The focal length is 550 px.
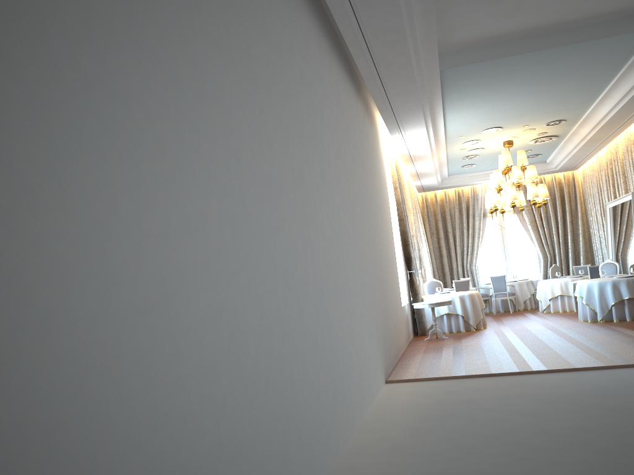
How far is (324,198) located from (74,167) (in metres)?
3.50

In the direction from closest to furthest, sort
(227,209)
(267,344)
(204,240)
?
(204,240) → (227,209) → (267,344)

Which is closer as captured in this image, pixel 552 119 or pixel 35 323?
pixel 35 323

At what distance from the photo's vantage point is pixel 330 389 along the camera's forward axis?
14.5 ft

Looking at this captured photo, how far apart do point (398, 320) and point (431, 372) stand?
7.22 feet

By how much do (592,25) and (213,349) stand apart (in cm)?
760

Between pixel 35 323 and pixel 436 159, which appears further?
pixel 436 159

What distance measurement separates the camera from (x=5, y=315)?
4.46 ft

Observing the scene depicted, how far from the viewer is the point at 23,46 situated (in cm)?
154

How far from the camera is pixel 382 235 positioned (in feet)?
29.7

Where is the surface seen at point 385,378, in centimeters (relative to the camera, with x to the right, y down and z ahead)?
(92, 188, 734)

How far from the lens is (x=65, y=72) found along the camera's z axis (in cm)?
170

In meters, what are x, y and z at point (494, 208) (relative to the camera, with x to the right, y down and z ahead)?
(4.13, -0.67, 12.78)

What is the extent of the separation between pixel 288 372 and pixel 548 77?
25.1 feet

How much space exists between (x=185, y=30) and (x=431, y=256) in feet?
53.1

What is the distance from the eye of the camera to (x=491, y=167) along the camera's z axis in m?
16.6

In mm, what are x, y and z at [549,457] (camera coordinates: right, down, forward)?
(1645, 1557, 3884)

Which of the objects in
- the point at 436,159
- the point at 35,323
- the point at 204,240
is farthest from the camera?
the point at 436,159

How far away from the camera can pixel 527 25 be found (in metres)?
7.51

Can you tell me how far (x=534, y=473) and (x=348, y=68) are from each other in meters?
5.74

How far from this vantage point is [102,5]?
195 cm

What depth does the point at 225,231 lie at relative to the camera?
2.76 meters

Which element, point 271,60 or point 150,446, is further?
point 271,60
